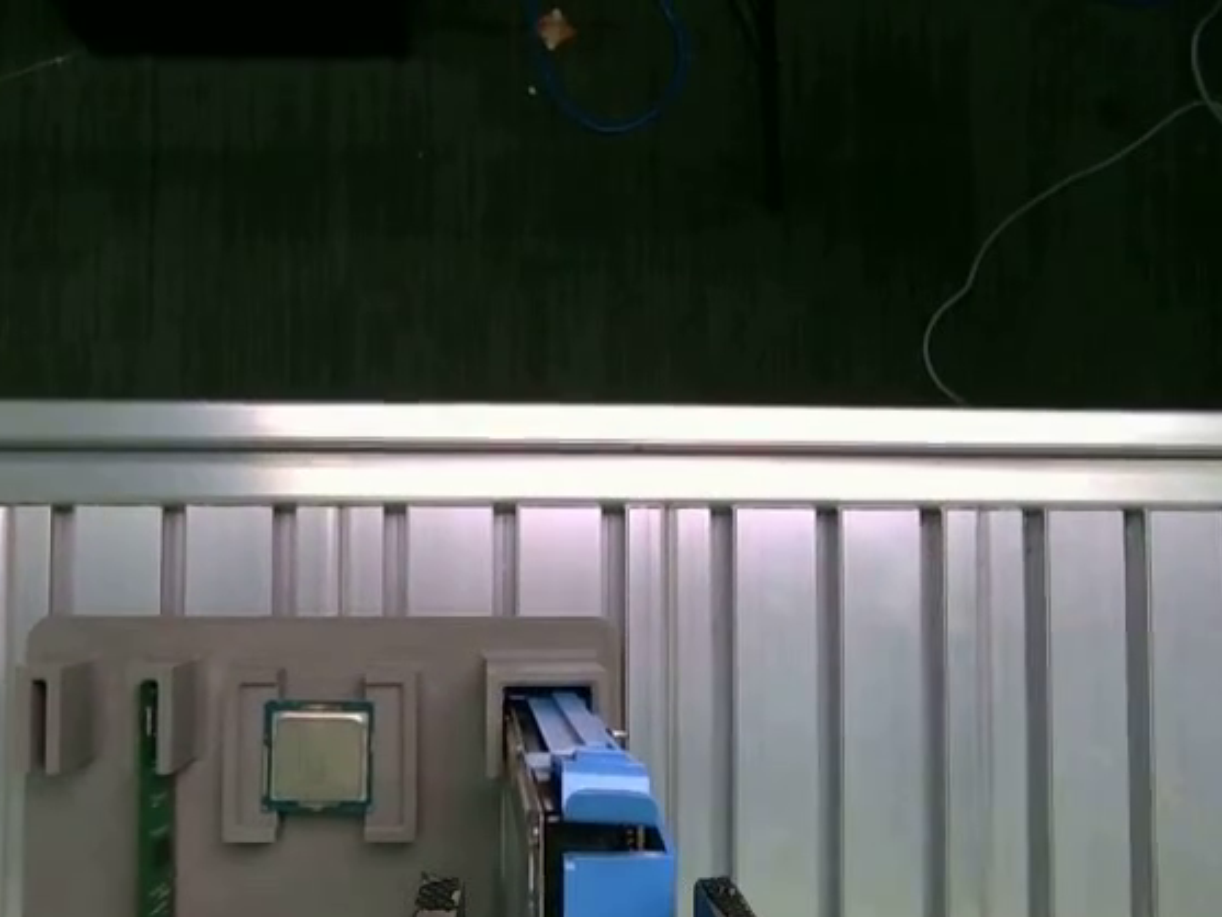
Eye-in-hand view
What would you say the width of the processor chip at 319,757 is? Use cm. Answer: 3.5
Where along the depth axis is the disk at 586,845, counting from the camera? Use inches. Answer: 6.3
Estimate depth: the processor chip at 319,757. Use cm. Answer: 28.7
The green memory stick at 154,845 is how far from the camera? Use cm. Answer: 27.9
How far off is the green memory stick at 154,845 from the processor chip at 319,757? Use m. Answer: 0.059
